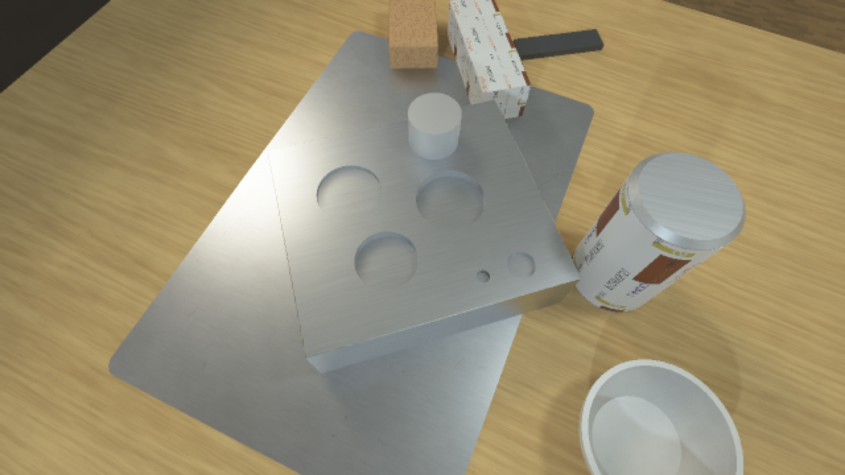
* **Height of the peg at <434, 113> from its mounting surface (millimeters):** 30
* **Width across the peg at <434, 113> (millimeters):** 39
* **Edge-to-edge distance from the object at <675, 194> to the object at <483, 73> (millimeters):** 138
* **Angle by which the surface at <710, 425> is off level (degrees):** 72
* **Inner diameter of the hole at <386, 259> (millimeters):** 44
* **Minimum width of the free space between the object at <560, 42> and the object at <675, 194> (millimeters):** 210
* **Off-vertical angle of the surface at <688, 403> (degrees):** 23
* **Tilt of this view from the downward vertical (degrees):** 26
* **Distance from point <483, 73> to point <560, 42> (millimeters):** 126
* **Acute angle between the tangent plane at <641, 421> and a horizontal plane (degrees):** 0
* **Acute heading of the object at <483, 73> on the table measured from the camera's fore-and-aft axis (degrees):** 13
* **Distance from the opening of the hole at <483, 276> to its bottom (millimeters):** 5
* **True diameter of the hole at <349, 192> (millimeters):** 48
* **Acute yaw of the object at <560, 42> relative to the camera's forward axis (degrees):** 79
